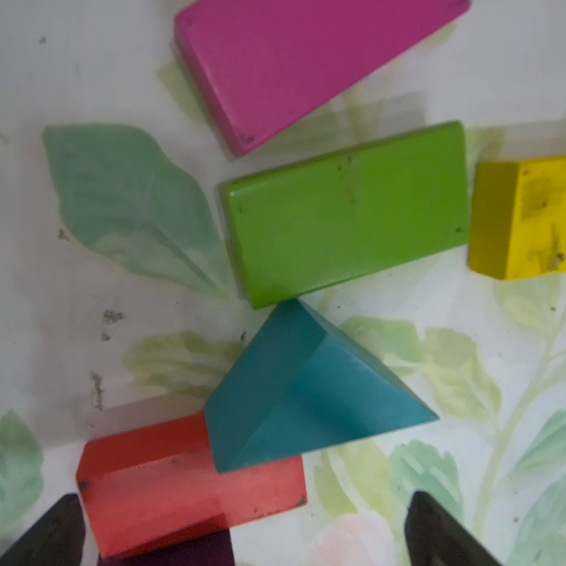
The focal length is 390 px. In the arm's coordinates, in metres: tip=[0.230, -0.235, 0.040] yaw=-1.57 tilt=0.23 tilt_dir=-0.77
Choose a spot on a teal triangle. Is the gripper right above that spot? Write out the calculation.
Teal triangle: at (307, 388)
Where the gripper would land: (242, 480)
Error right in the picture ~ 0.013 m
Error up in the picture ~ 0.032 m
Picture right, in the arm's axes = (cos(yaw), sin(yaw)) = (cos(-1.57), sin(-1.57)) = (0.001, -1.000)
Picture up, in the arm's axes = (-sin(yaw), cos(yaw)) = (1.000, 0.001)
Move = error right * picture right + error up * picture up = 0.013 * (0.001, -1.000) + 0.032 * (1.000, 0.001) = (0.032, -0.013) m
New position = tip + move = (0.230, -0.235) + (0.032, -0.013) = (0.262, -0.248) m
Distance to move = sqrt(0.032**2 + (-0.013)**2) = 0.035 m
Lined up (within 0.02 m)? 0.035 >= 0.02, so no
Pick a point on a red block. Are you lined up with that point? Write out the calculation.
Red block: at (151, 497)
Where the gripper would land: (242, 480)
Error right in the picture ~ -0.025 m
Error up in the picture ~ -0.002 m
Picture right, in the arm's axes = (cos(yaw), sin(yaw)) = (cos(-1.57), sin(-1.57)) = (0.001, -1.000)
Picture up, in the arm's axes = (-sin(yaw), cos(yaw)) = (1.000, 0.001)
Move = error right * picture right + error up * picture up = -0.025 * (0.001, -1.000) + (-0.002) * (1.000, 0.001) = (-0.002, 0.025) m
New position = tip + move = (0.230, -0.235) + (-0.002, 0.025) = (0.228, -0.210) m
Distance to move = sqrt((-0.002)**2 + 0.025**2) = 0.025 m
Lined up (within 0.02 m)? 0.025 >= 0.02, so no
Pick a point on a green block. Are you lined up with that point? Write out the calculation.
Green block: at (347, 213)
Where the gripper would land: (242, 480)
Error right in the picture ~ 0.027 m
Error up in the picture ~ 0.066 m
Picture right, in the arm's axes = (cos(yaw), sin(yaw)) = (cos(-1.57), sin(-1.57)) = (0.001, -1.000)
Picture up, in the arm's axes = (-sin(yaw), cos(yaw)) = (1.000, 0.001)
Move = error right * picture right + error up * picture up = 0.027 * (0.001, -1.000) + 0.066 * (1.000, 0.001) = (0.066, -0.027) m
New position = tip + move = (0.230, -0.235) + (0.066, -0.027) = (0.296, -0.262) m
Distance to move = sqrt(0.066**2 + (-0.027)**2) = 0.071 m
Lined up (within 0.02 m)? 0.071 >= 0.02, so no
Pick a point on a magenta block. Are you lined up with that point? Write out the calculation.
Magenta block: at (319, 44)
Where the gripper would land: (242, 480)
Error right in the picture ~ 0.019 m
Error up in the picture ~ 0.100 m
Picture right, in the arm's axes = (cos(yaw), sin(yaw)) = (cos(-1.57), sin(-1.57)) = (0.001, -1.000)
Picture up, in the arm's axes = (-sin(yaw), cos(yaw)) = (1.000, 0.001)
Move = error right * picture right + error up * picture up = 0.019 * (0.001, -1.000) + 0.100 * (1.000, 0.001) = (0.100, -0.019) m
New position = tip + move = (0.230, -0.235) + (0.100, -0.019) = (0.330, -0.254) m
Distance to move = sqrt(0.100**2 + (-0.019)**2) = 0.102 m
Lined up (within 0.02 m)? 0.102 >= 0.02, so no
